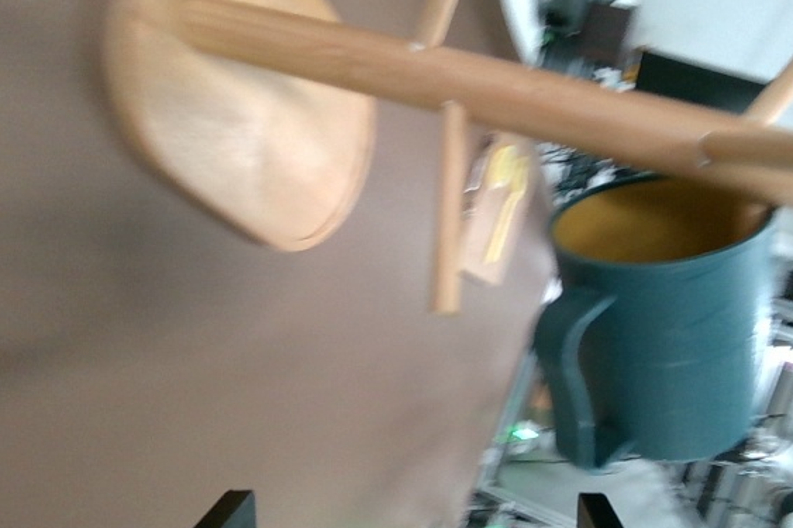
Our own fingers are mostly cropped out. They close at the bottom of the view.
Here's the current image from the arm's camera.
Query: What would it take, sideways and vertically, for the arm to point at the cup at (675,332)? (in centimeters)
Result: 9 cm right and 5 cm up in the gripper's frame.
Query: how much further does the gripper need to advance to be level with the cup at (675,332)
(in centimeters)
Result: Roughly 3 cm ahead of the tips.
